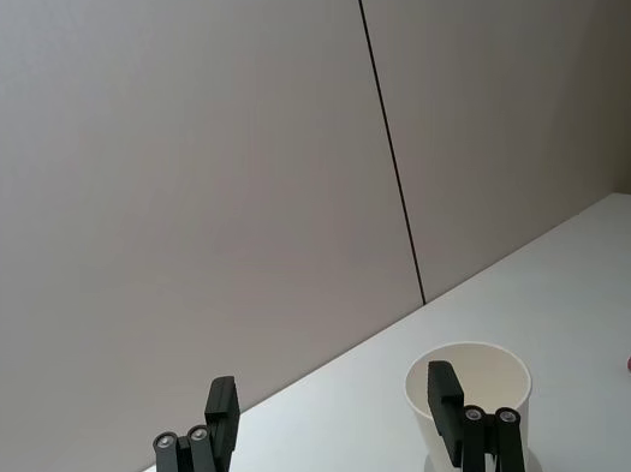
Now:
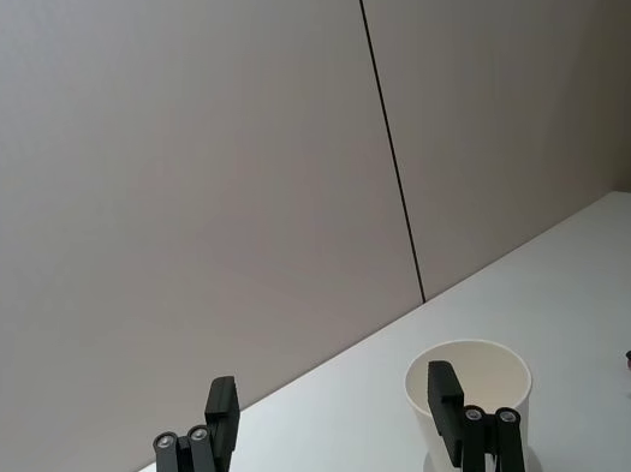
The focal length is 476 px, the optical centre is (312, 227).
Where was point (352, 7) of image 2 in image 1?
[352, 10]
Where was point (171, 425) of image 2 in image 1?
[171, 426]
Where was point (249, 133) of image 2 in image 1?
[249, 135]
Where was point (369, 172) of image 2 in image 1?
[369, 173]
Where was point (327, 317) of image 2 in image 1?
[327, 319]
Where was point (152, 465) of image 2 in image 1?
[151, 467]
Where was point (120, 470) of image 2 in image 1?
[120, 471]
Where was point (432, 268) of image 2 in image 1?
[432, 270]
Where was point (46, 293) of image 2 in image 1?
[46, 295]
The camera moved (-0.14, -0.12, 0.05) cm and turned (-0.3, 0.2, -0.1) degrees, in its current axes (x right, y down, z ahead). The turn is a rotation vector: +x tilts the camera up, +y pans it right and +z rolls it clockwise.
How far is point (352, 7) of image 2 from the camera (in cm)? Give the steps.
Same point in image 1: (352, 10)
Lens distortion: small
Corrected for the turn = (352, 10) rotated by (0.3, -0.2, 0.1) degrees = (351, 7)
Disparity in x = 351 − 352 = -1 px, too small to triangulate
Estimated depth ≈ 50.2 cm
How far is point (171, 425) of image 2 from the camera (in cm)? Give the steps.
Same point in image 1: (171, 426)
Lens distortion: small
Corrected for the turn = (171, 426) rotated by (0.3, -0.2, 0.1) degrees = (169, 423)
Disparity in x = 169 − 171 = -2 px, too small to triangulate
Estimated depth ≈ 49.8 cm
